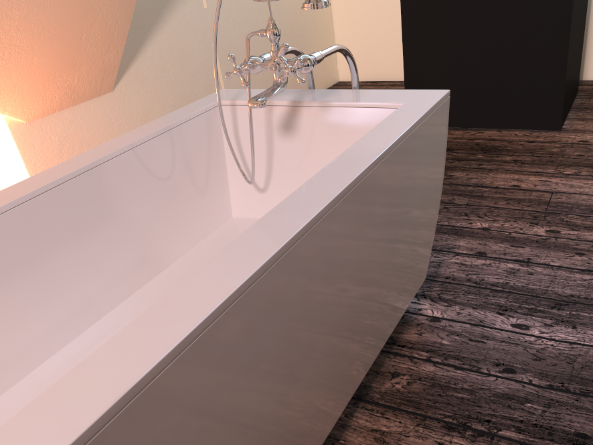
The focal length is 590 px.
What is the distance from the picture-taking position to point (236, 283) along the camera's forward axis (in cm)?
87

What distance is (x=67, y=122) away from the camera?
2614mm

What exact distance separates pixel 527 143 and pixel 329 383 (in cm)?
229

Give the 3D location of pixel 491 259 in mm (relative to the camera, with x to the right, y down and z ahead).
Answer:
(697, 133, 2109)

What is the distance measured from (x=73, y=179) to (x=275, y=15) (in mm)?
2867

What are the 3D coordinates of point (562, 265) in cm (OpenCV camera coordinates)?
(91, 15, 202)

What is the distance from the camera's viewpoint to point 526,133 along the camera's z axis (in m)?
3.25

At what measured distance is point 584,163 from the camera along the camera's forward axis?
2.77 metres

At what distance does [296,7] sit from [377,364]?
10.5ft

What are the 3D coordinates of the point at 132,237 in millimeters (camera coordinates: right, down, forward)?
(-451, 42, 1639)

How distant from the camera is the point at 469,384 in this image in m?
1.57

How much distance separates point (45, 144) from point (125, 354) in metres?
2.03

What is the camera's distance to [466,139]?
10.8 feet

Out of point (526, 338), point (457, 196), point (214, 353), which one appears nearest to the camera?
point (214, 353)

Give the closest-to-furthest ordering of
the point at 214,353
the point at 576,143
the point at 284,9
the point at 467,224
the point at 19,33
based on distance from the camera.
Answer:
the point at 214,353 → the point at 19,33 → the point at 467,224 → the point at 576,143 → the point at 284,9

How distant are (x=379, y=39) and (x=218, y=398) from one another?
13.7ft

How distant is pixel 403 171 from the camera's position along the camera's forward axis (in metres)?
1.45

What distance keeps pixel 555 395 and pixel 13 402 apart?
4.23 ft

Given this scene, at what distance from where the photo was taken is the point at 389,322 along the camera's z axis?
1.59 meters

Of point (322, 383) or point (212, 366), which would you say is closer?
point (212, 366)

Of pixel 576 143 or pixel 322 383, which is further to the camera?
pixel 576 143

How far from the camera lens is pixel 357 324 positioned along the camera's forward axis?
1.34 meters

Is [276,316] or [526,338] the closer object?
[276,316]
